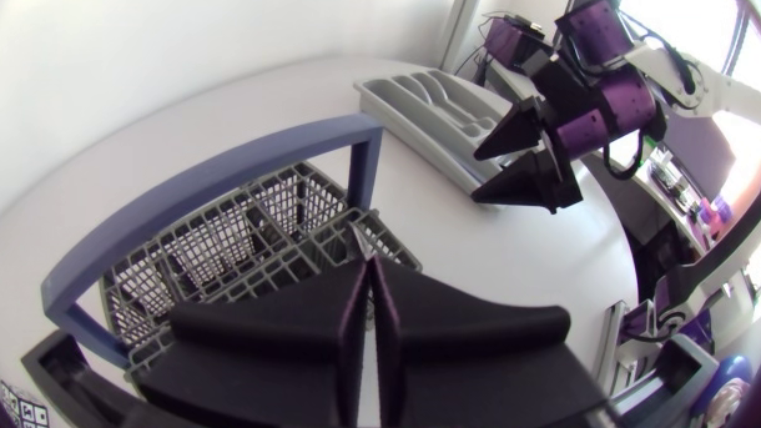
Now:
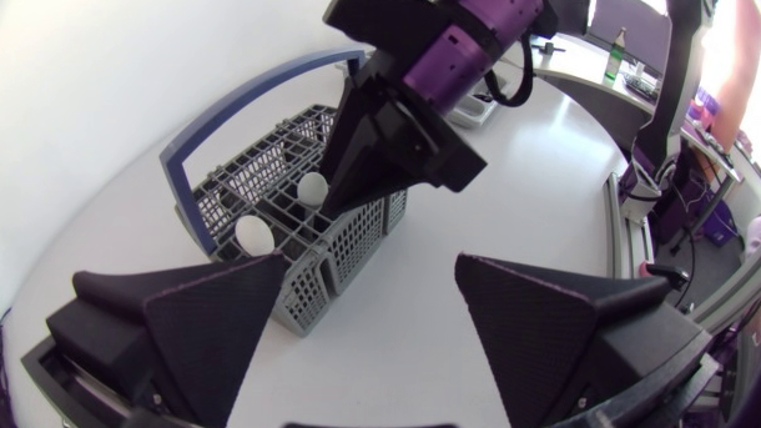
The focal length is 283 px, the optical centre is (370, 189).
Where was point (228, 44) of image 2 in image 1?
[241, 27]
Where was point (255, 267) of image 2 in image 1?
on the gripper
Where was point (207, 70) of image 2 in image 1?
[209, 52]
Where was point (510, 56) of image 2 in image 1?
hidden
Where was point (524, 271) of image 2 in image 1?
on the gripper
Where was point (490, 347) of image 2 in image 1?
on the gripper
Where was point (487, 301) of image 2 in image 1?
on the gripper
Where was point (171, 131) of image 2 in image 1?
[154, 113]
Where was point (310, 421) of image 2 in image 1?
out of view
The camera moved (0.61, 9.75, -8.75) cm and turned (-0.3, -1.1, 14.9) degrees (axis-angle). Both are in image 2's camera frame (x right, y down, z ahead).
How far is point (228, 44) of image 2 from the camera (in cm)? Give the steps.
Same point in image 1: (241, 27)
Lens distortion: too large to triangulate
Estimated depth ≈ 59.3 cm
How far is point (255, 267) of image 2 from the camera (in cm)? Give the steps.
Same point in image 1: it moves with the camera, so can't triangulate
Estimated depth ≈ 8.1 cm
